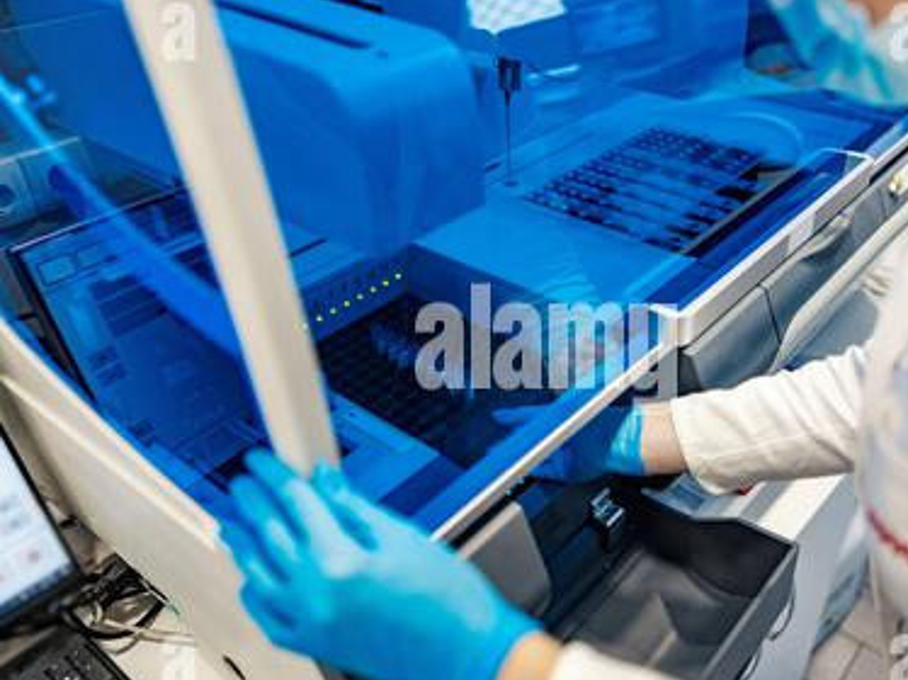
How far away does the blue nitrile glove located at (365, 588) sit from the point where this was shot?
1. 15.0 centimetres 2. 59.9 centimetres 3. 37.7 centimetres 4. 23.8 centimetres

2

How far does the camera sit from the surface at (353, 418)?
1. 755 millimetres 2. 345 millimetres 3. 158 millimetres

1

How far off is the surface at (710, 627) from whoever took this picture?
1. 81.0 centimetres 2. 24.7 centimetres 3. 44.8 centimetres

1

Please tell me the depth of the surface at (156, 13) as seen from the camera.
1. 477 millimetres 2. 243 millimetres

1

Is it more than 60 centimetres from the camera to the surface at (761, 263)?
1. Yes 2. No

1

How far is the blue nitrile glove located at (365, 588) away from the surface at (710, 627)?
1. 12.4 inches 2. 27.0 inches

1

